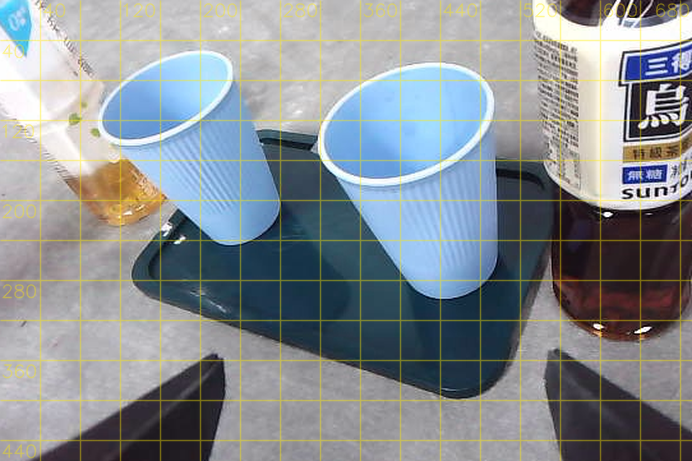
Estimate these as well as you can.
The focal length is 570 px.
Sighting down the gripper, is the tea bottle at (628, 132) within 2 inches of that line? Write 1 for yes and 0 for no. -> 0
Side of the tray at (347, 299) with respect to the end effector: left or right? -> left
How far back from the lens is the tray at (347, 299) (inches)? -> 13.3
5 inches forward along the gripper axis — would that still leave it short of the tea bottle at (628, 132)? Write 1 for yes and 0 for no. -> 0
